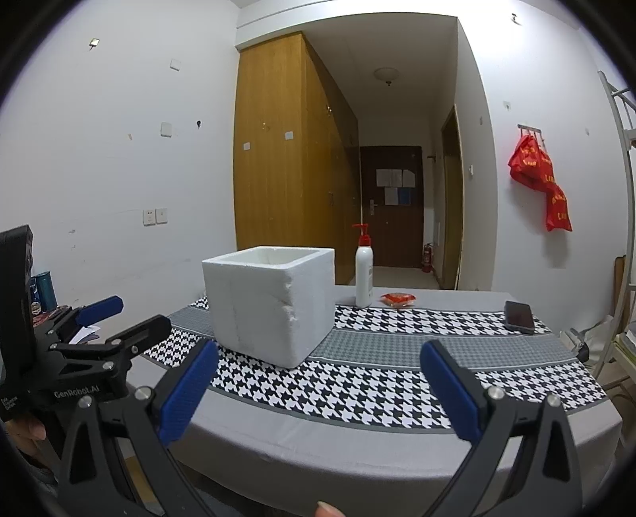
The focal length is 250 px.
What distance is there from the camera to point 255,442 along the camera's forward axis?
214 millimetres

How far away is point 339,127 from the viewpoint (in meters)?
2.446

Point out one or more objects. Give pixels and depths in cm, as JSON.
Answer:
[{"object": "dark phone", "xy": [520, 315], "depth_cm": 41.9}, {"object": "white foam box", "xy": [270, 304], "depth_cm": 33.6}, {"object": "small red packet", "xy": [397, 298], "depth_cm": 57.0}, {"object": "white pump bottle", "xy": [364, 274], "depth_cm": 56.4}, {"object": "houndstooth-covered table", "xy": [378, 381], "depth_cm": 31.7}]

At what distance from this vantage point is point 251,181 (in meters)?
1.718

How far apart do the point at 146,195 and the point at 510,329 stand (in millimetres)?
1585

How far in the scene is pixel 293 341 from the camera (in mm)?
343

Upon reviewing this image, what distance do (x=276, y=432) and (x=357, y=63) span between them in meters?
2.888

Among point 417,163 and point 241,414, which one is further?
point 417,163

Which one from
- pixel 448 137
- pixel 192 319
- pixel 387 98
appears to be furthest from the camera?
pixel 387 98

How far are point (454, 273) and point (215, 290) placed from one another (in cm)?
292.0

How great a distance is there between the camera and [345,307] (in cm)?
59.6

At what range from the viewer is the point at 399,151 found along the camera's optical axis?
3545mm

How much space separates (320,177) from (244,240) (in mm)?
808

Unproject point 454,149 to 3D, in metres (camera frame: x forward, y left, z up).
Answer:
(2.267, -1.583, 1.411)

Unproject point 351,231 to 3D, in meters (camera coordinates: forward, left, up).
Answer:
(3.251, -0.442, 0.532)

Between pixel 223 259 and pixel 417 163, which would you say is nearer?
pixel 223 259

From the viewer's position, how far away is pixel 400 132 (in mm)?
3437

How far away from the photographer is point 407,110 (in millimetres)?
3052
